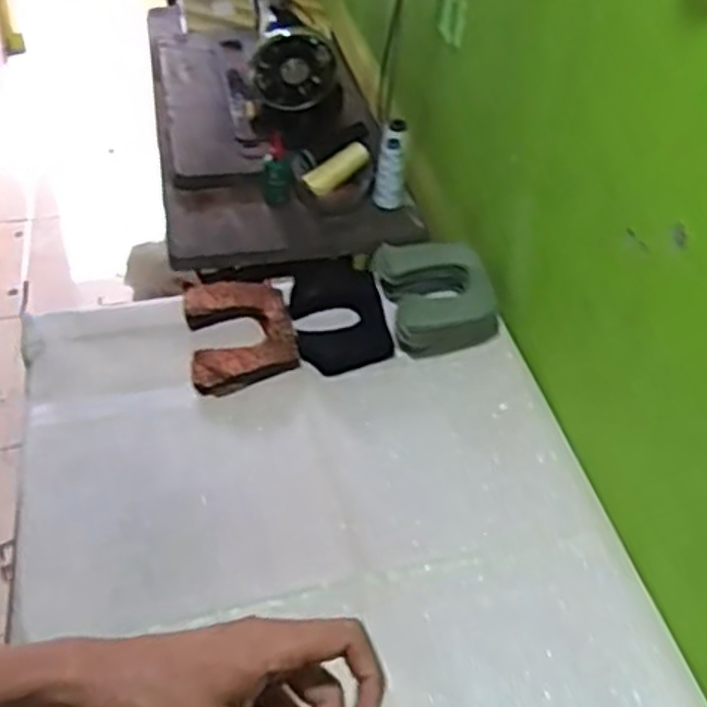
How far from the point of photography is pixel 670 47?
684 mm

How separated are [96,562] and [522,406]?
0.509 m

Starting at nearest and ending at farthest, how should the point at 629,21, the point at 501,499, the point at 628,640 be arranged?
the point at 629,21 → the point at 628,640 → the point at 501,499

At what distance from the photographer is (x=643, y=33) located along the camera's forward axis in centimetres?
72.6

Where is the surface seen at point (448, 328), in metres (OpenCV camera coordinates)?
(0.121, -0.038, 1.083)

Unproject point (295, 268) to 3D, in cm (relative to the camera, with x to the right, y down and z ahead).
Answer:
(-8.4, -12.7, 120.6)

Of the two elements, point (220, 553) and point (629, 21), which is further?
point (220, 553)

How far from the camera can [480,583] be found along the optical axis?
894mm

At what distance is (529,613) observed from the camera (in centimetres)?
88.2

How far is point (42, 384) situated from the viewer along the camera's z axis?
100.9cm

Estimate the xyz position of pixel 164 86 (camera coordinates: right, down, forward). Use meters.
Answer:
(-0.354, -0.500, 1.484)

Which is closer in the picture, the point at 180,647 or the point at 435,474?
the point at 180,647

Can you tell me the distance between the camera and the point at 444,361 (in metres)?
1.083

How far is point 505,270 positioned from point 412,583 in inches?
16.00

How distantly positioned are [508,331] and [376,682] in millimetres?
689

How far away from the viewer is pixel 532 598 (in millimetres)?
894

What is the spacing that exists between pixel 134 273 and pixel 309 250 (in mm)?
998

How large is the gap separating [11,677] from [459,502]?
2.012 ft

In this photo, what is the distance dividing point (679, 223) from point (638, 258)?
0.093 m

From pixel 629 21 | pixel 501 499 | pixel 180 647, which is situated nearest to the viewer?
pixel 180 647

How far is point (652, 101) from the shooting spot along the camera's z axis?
0.745 m

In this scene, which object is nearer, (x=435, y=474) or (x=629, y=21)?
(x=629, y=21)

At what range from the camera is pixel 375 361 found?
107.0 centimetres
